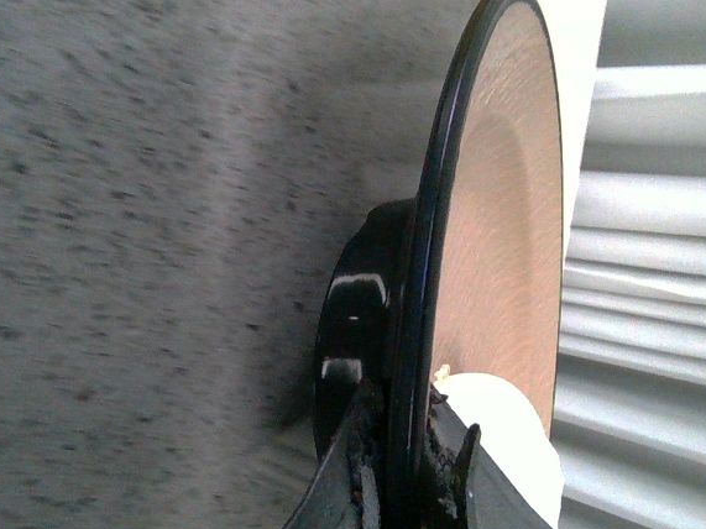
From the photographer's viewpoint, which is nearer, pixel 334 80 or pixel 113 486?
pixel 113 486

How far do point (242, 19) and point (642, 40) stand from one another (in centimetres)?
56.5

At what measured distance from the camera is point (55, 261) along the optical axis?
97 millimetres

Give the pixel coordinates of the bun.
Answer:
[507,444]

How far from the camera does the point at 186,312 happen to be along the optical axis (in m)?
0.127

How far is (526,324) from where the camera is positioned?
0.793ft

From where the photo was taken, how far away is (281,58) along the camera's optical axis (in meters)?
0.145

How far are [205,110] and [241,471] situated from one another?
0.109m

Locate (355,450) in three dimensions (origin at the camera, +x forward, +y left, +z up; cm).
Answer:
(7.4, 0.0, -2.8)

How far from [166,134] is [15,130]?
3.3 centimetres

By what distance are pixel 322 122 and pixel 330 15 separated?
0.112ft

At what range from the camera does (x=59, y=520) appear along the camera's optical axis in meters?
0.104

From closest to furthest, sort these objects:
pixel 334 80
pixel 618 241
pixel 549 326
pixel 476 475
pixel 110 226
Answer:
1. pixel 476 475
2. pixel 110 226
3. pixel 334 80
4. pixel 549 326
5. pixel 618 241

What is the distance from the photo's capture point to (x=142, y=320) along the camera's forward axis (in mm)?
116

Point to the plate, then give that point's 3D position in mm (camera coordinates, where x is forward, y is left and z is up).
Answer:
(502, 226), at (211, -63, 16)

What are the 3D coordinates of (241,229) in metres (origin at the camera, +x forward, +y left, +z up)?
(0.140, 0.032, 0.010)

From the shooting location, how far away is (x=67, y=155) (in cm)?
9.7

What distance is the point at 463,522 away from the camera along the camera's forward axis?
0.061m

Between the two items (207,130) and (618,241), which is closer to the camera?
(207,130)
